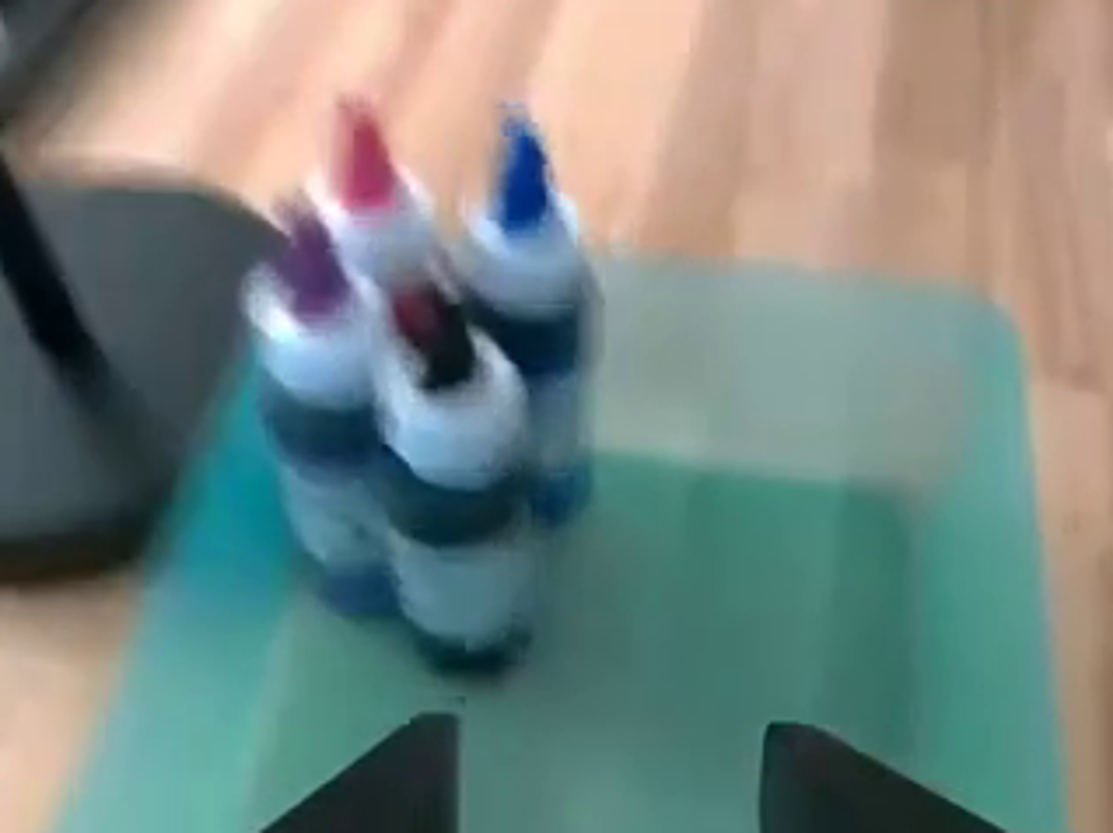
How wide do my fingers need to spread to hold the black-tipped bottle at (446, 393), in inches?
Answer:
roughly 1.4 in
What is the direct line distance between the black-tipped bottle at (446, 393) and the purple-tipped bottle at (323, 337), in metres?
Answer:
Close to 0.032 m.
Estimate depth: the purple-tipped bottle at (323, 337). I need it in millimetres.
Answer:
Somewhere near 243 mm.
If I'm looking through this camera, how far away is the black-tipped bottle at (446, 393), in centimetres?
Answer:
I'd say 23.3 cm.
